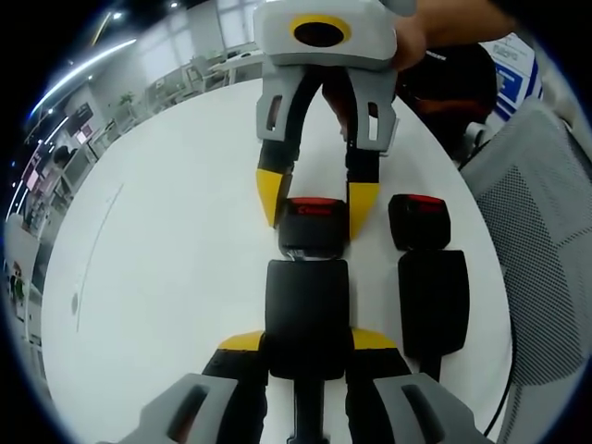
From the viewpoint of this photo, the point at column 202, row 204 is 189 mm away.
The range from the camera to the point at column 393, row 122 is 106 mm.
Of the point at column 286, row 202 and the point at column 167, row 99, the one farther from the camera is the point at column 167, row 99.
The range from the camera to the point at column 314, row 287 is 105 mm.
